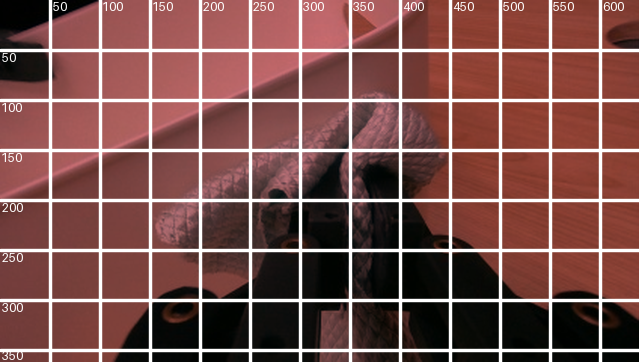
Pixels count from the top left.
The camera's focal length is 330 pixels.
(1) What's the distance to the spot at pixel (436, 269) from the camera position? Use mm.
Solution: 63
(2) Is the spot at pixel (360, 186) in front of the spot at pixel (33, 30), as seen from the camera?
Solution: Yes
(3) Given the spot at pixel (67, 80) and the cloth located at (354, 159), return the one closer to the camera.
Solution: cloth located at (354, 159)
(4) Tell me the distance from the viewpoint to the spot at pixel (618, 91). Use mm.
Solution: 237
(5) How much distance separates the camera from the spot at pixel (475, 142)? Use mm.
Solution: 241
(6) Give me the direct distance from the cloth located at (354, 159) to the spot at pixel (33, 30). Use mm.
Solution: 239
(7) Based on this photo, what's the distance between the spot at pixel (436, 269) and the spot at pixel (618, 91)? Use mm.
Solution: 274
